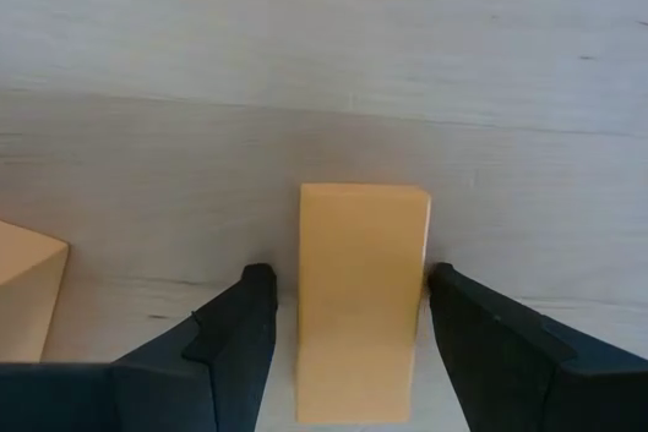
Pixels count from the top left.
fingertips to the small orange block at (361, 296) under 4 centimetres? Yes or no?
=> yes
